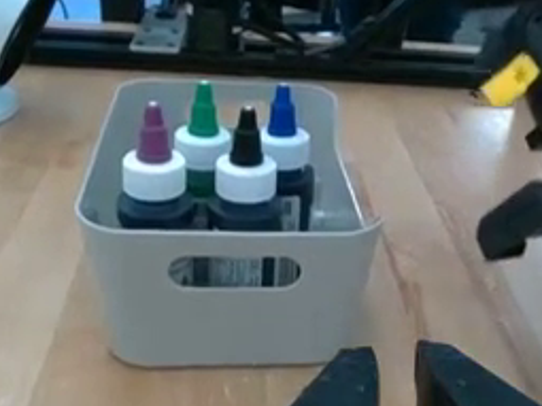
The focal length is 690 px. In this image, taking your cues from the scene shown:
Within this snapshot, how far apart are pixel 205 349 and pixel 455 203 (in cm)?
25.5

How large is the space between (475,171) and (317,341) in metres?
0.29

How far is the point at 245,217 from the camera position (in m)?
0.30

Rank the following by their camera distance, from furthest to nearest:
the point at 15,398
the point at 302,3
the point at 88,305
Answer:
the point at 302,3, the point at 88,305, the point at 15,398

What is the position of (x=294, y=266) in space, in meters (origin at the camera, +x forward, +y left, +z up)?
(0.316, -0.011, -0.029)

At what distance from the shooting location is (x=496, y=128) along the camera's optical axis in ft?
2.12

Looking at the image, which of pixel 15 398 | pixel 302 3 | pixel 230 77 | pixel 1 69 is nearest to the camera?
pixel 15 398

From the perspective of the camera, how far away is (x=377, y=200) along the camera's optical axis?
0.50 metres

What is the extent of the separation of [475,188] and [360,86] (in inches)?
9.26

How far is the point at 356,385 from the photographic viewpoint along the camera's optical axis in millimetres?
86

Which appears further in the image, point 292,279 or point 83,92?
point 83,92

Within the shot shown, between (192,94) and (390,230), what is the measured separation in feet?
0.52

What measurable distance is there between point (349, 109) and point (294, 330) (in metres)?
0.38

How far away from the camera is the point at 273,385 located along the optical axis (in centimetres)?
32.9

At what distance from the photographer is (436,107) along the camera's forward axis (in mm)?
690

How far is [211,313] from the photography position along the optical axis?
0.32 meters

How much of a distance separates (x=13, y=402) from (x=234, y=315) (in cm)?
10.6

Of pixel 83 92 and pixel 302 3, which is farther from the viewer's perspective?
pixel 302 3

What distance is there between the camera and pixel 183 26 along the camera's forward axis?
29.38 inches

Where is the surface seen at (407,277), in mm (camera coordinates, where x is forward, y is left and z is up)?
(417, -84, -46)

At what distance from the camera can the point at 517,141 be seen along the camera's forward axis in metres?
0.62

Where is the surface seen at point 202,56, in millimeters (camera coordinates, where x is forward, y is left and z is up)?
(726, 68, 150)

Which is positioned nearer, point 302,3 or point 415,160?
point 415,160
